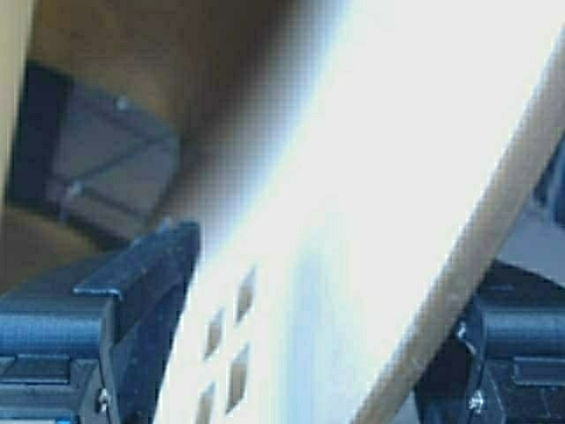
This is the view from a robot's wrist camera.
Q: Give me the range from the camera to pixel x=104, y=188.
[A] 117.2cm
[B] 168.9cm
A: A
Q: Give me the range from the camera to pixel x=73, y=119.
[A] 43.9cm
[B] 68.4cm
[C] 165.9cm
[D] 106.5cm
A: D
Q: Give me the range from the camera to pixel x=116, y=176.
[A] 114.3cm
[B] 217.7cm
[C] 414.6cm
[D] 789.6cm
A: A
Q: Give me the range from the camera to pixel x=41, y=146.
[A] 32.5cm
[B] 60.5cm
[C] 112.5cm
A: C
